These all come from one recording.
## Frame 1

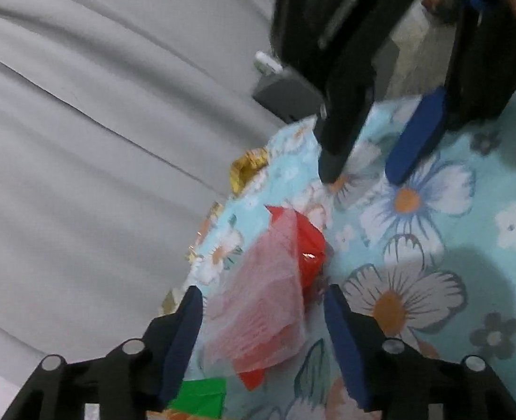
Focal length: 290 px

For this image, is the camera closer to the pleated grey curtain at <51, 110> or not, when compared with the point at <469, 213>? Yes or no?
no
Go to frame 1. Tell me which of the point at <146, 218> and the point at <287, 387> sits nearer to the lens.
the point at <287, 387>
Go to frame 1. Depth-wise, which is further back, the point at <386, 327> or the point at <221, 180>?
the point at <221, 180>
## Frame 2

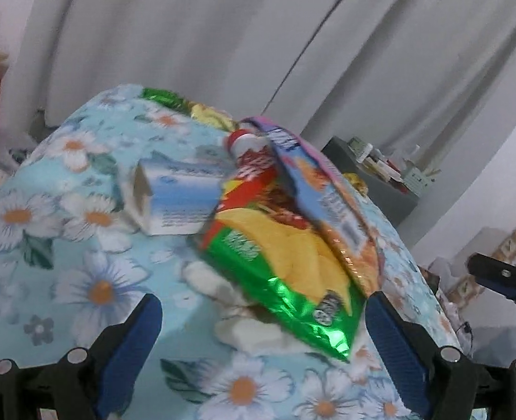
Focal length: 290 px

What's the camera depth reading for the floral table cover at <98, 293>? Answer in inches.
5.9 inches
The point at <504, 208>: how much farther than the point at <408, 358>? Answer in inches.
56.1 inches
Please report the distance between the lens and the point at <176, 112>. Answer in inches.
16.8 inches
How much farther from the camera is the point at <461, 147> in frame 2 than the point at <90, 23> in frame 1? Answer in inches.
26.2 inches
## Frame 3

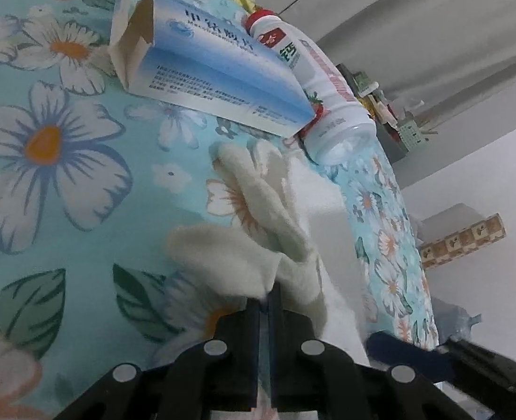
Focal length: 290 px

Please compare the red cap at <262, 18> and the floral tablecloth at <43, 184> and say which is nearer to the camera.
the floral tablecloth
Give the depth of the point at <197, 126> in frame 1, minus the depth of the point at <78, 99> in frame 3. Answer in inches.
33.5 inches
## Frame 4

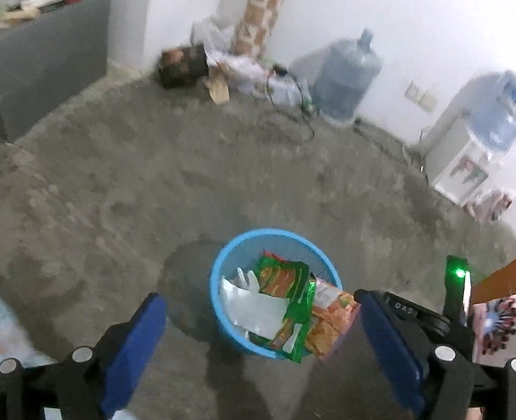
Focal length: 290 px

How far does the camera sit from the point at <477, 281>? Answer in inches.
39.5 inches
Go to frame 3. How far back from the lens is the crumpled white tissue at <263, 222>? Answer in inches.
5.7 inches
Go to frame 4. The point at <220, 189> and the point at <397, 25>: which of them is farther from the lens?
the point at <397, 25>
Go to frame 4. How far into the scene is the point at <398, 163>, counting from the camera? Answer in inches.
51.6 inches
